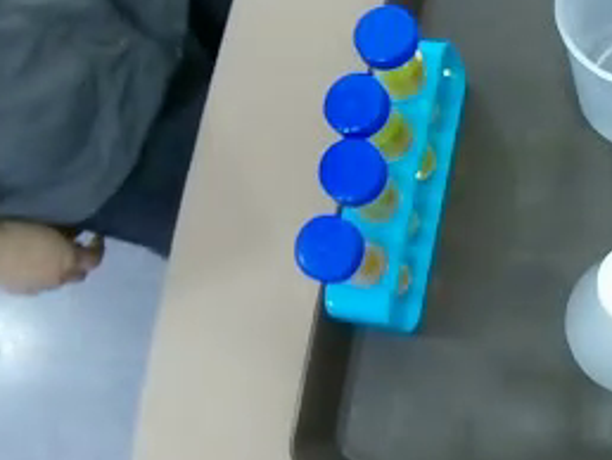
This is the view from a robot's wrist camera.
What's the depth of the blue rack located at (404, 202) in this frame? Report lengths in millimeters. Roughly 480 mm.
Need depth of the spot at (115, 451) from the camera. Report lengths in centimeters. Roughly 163.4 cm.
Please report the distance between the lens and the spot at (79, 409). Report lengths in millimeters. Roughly 1686 mm.
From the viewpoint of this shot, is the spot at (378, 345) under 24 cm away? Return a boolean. False
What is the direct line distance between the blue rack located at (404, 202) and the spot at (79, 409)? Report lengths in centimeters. Roughly 136.4 cm.
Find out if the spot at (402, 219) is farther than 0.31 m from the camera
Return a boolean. True
